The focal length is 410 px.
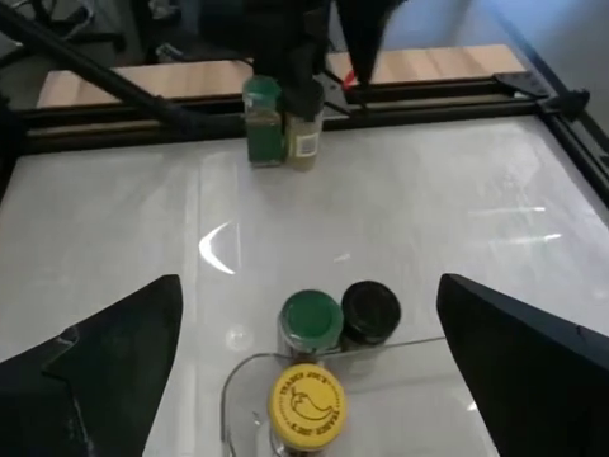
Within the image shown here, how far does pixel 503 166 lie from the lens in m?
0.549

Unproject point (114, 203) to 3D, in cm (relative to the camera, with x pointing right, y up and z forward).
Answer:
(-22.5, 2.9, 47.9)

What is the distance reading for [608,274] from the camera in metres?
0.461

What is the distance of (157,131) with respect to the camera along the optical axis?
0.536 m

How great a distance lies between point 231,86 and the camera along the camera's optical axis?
2.027 feet

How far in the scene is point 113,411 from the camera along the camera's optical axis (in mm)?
67

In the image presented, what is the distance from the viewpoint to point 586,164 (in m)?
0.546

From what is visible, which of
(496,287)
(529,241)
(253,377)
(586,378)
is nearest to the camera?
(586,378)

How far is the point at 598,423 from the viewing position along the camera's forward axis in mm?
66

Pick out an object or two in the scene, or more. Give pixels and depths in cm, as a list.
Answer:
- yellow-lidded jar [306, 405]: 25.2 cm
- black-lidded jar [371, 309]: 30.4 cm
- green-lidded jar [310, 321]: 29.2 cm

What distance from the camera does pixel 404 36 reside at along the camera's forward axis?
7.897 ft

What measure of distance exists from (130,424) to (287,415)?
0.193 meters

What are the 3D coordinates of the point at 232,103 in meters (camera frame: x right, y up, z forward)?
(-0.101, 0.174, 0.573)

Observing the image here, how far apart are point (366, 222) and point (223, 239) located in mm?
163

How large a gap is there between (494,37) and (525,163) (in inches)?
89.82

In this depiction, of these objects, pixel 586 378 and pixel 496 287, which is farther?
pixel 496 287

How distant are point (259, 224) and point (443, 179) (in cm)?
23.9

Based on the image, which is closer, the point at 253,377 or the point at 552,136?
the point at 253,377
